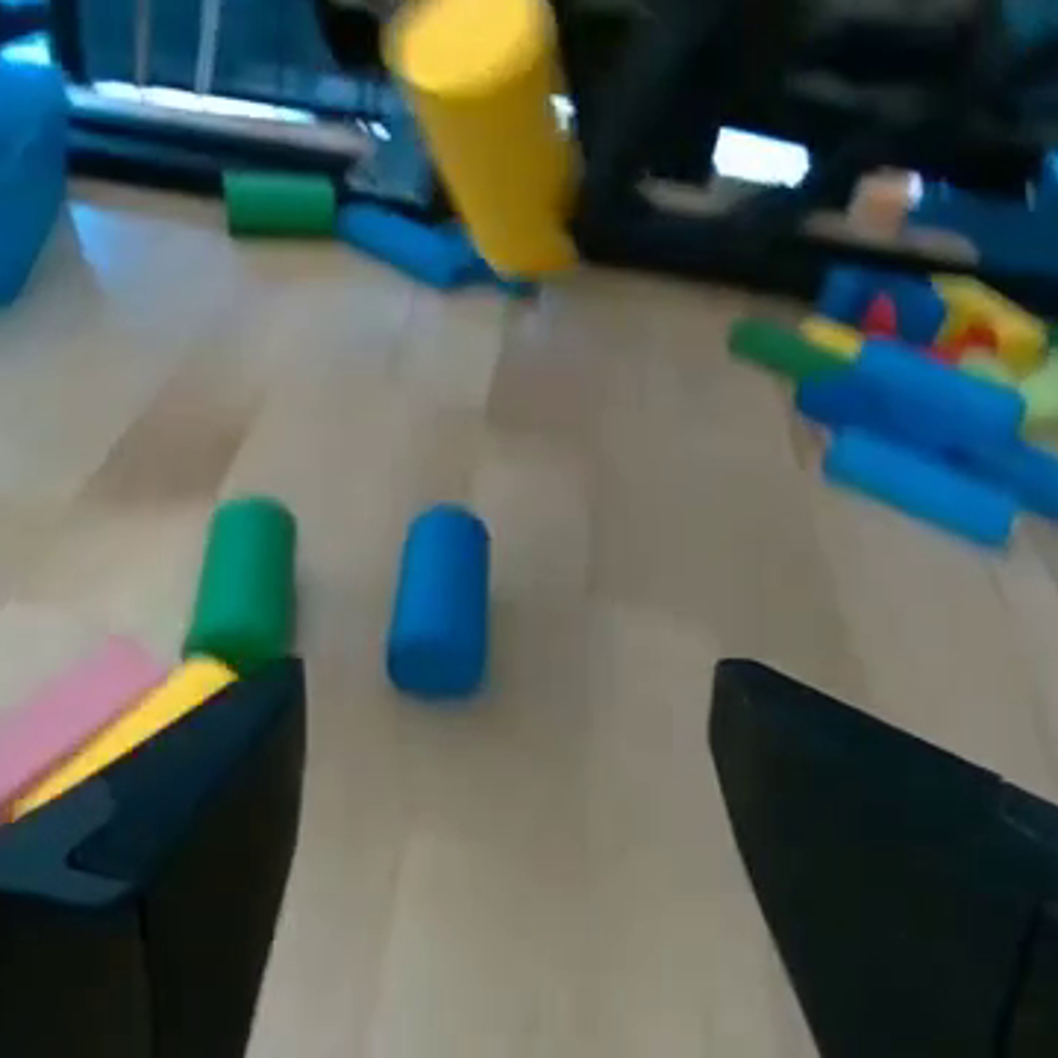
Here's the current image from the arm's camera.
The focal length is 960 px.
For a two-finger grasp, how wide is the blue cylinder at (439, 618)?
Roughly 2.8 cm
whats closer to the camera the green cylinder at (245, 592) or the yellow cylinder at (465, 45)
The yellow cylinder
